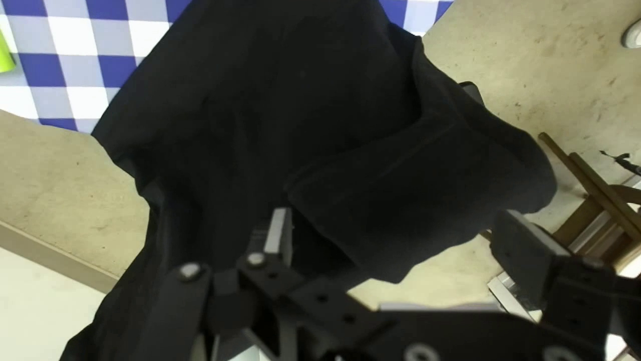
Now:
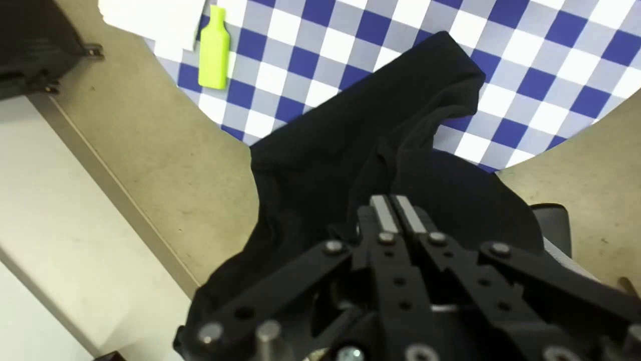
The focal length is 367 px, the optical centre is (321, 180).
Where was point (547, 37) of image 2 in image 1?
out of view
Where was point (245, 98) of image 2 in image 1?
[51, 73]
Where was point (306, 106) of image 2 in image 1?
[138, 58]
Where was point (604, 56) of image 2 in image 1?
out of view
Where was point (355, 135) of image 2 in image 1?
[214, 76]
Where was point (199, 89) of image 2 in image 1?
out of view
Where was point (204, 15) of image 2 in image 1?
out of view
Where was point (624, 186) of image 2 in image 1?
[522, 46]
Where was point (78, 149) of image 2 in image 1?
out of view
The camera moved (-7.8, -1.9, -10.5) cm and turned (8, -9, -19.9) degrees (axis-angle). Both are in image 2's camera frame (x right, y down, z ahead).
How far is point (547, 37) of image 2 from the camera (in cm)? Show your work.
Same point in image 1: out of view, so can't triangulate
Depth by eye ≈ 54.3 cm
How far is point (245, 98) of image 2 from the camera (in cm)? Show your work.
Same point in image 1: (51, 73)
Lens distortion: small
Without the rotation = (51, 73) rotated by (-8, 9, 19.9) degrees = (175, 68)
Shift in x = 175 − 245 = -70 px
Pixels from centre = 175 − 321 = -146 px
Depth = (focal length × move right − pixels from centre × move ahead) ÷ shift = (367 × (-7.8) − (-146) × (-10.5)) ÷ (-70) = (-2862.6 − 1533) ÷ (-70) = -4395.6 ÷ (-70) = 62.8 cm
